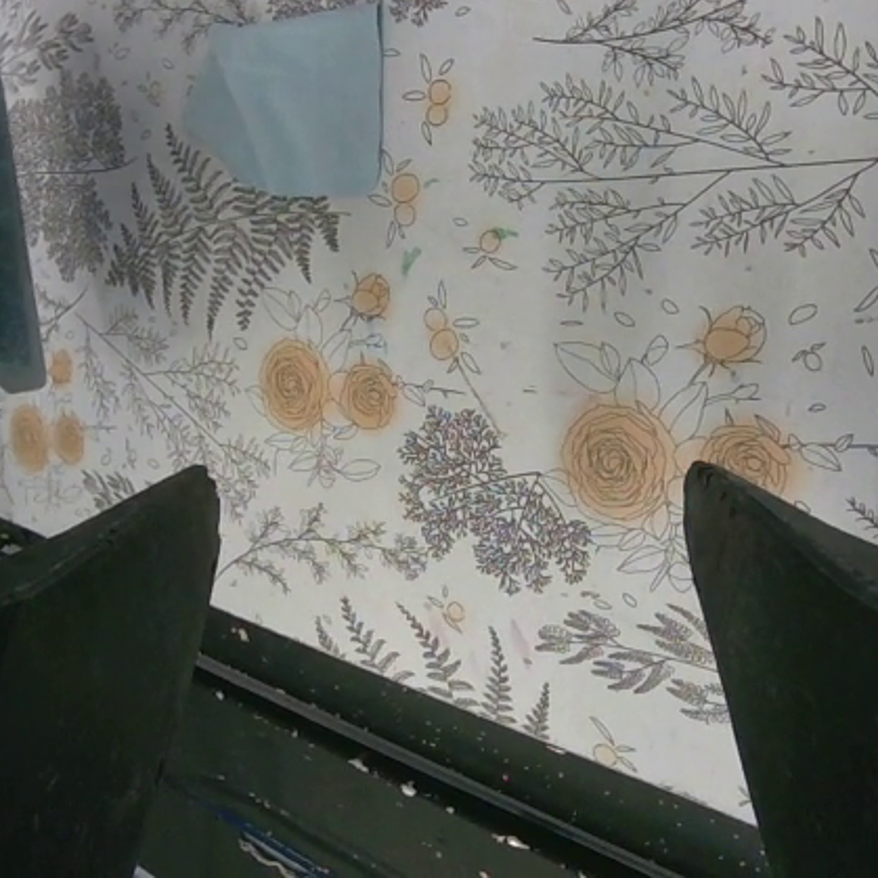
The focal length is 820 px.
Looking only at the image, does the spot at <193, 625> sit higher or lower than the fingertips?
Lower
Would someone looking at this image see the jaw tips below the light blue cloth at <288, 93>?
Yep
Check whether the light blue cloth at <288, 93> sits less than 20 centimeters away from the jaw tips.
Nope
